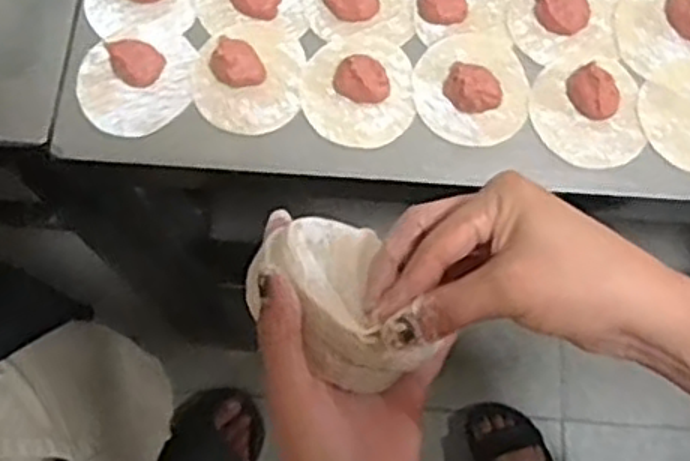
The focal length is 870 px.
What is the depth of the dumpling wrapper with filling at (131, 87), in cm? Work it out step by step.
Edge pixels: (75, 86), (192, 86)
True span ≈ 8.1 cm
Span in the image = 192 - 75 = 117 px
Distance from the camera = focal length * true span / span in the image = 870 * 8.1 / 117 = 60.2 cm
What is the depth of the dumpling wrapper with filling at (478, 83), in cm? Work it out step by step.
Edge pixels: (412, 89), (529, 89)
True span ≈ 8.1 cm
Span in the image = 529 - 412 = 117 px
Distance from the camera = focal length * true span / span in the image = 870 * 8.1 / 117 = 60.2 cm
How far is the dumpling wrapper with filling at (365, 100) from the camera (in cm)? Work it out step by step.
Edge pixels: (300, 92), (413, 92)
True span ≈ 7.8 cm
Span in the image = 413 - 300 = 113 px
Distance from the camera = focal length * true span / span in the image = 870 * 7.8 / 113 = 60.1 cm
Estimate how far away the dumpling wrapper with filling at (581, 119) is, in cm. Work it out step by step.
Edge pixels: (529, 112), (637, 112)
True span ≈ 7.4 cm
Span in the image = 637 - 529 = 108 px
Distance from the camera = focal length * true span / span in the image = 870 * 7.4 / 108 = 59.6 cm
